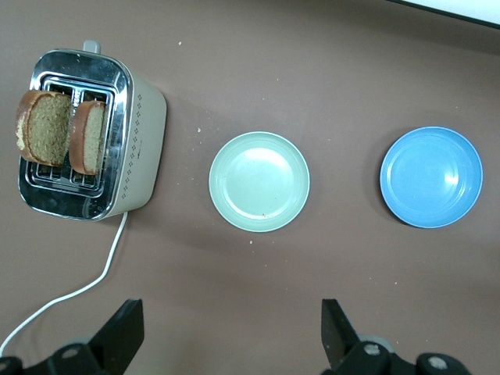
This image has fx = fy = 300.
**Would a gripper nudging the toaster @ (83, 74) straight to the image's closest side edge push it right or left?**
Left.

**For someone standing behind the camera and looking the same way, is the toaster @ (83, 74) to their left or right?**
Left.

